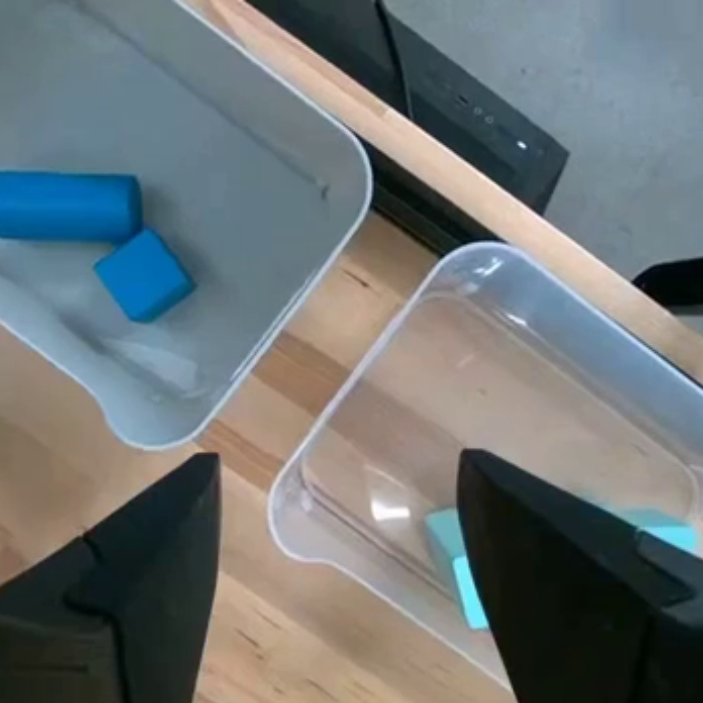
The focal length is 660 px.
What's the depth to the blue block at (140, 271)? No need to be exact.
From the viewpoint of this photo, the blue block at (140, 271) is 29 cm away.
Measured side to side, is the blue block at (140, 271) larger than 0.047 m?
no
